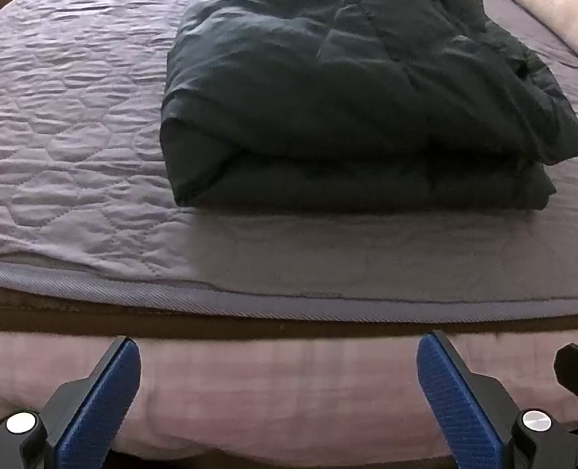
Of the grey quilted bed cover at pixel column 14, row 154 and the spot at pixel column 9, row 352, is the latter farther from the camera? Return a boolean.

false

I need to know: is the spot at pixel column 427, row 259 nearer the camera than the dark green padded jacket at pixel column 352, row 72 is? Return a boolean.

false

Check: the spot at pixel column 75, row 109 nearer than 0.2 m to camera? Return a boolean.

false

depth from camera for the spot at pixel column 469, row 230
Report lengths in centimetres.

Maybe 25.9 cm.

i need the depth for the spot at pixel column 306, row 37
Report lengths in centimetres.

It's 19.9 cm away.

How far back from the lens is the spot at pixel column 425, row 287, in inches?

About 9.0 in from the camera.

